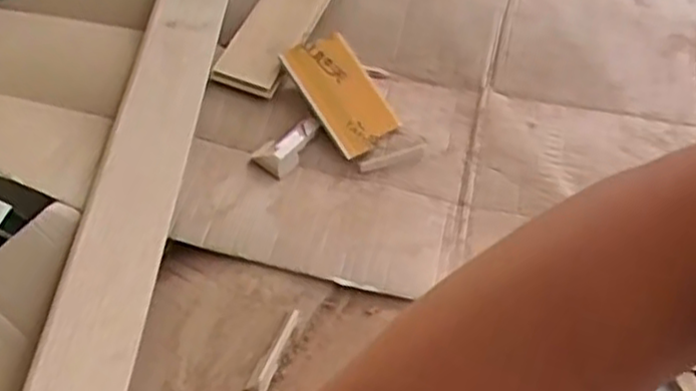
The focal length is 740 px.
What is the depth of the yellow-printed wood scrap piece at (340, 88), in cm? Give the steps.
Edges: (298, 44), (369, 151)
Actual size ≈ 11.5 cm
Size in the image = √((369 - 298)² + (151 - 44)²) = 128 px
Depth = focal length · actual size / size in the image = 740 · 11.5 / 128 = 66.5 cm
